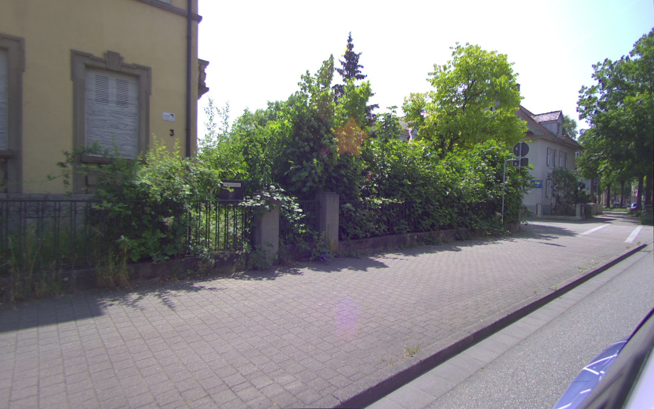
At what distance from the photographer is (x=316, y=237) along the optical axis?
7817mm

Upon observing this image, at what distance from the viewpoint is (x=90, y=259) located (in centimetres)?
506

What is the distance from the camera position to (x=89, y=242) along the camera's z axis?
18.1 ft

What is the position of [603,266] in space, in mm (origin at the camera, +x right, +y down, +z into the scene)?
(6473, 1459, 7803)

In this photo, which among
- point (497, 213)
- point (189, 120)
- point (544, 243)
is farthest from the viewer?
point (497, 213)

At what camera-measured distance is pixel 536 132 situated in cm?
2828

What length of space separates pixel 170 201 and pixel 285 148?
3654 millimetres

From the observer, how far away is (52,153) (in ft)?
24.3

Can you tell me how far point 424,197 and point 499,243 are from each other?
2.89 meters

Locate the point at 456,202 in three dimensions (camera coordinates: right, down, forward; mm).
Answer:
(4663, 78, 11791)

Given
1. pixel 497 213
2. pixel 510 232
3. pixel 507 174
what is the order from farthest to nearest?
1. pixel 507 174
2. pixel 497 213
3. pixel 510 232

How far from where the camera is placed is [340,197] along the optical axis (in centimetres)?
885

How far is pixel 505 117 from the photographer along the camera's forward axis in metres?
23.0

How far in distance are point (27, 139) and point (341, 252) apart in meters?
7.13

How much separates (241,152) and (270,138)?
1620 millimetres

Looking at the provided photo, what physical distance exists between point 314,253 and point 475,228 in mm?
7718

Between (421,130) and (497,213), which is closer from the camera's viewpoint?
(497,213)

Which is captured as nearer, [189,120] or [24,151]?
[24,151]

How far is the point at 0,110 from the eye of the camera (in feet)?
22.8

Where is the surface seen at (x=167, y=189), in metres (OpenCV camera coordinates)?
(-2.80, -0.19, 6.09)

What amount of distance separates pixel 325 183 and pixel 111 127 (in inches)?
211

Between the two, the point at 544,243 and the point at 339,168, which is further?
the point at 544,243

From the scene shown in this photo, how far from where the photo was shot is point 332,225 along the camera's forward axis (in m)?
7.86
